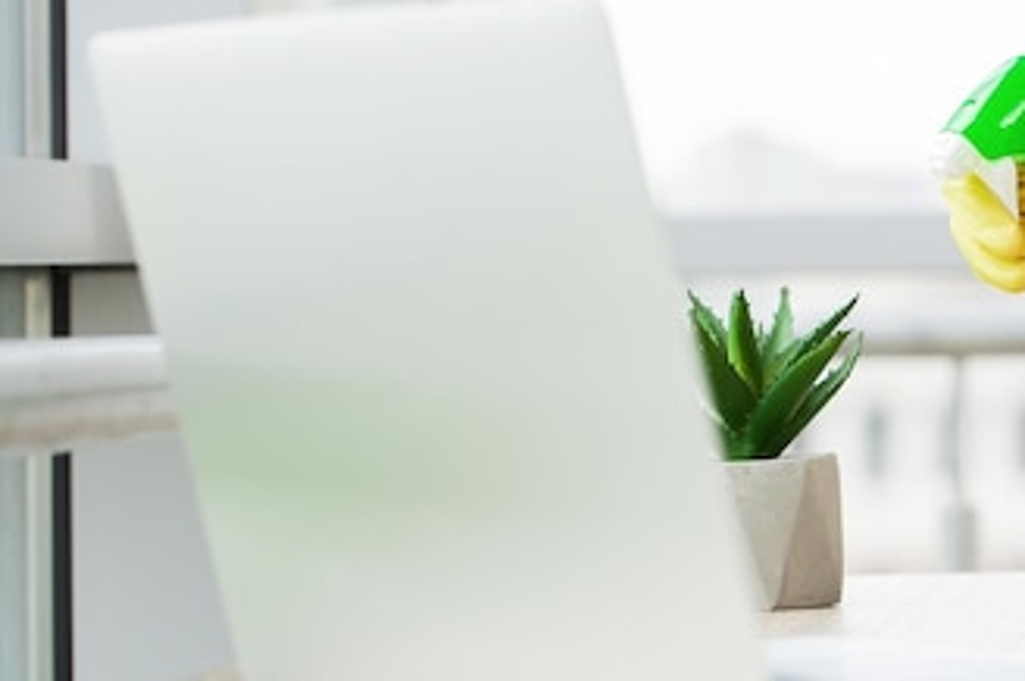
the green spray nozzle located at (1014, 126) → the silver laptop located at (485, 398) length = 0.48 meters
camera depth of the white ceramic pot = 1.76 meters
